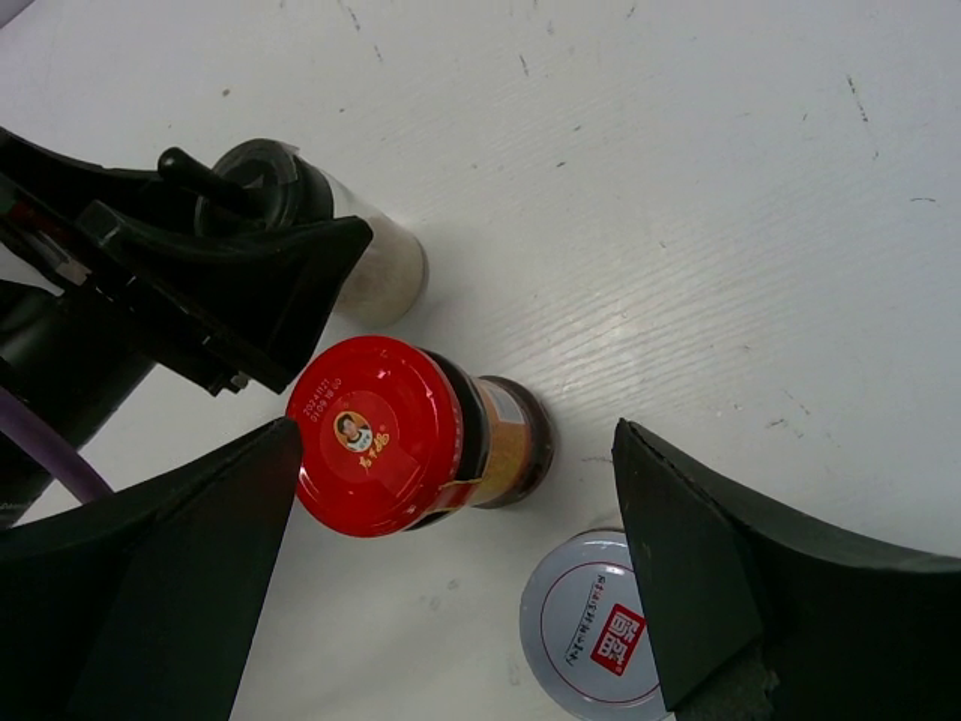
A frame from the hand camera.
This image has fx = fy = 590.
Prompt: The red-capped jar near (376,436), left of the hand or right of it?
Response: Confirmed: left.

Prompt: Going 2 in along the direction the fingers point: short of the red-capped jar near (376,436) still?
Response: nope

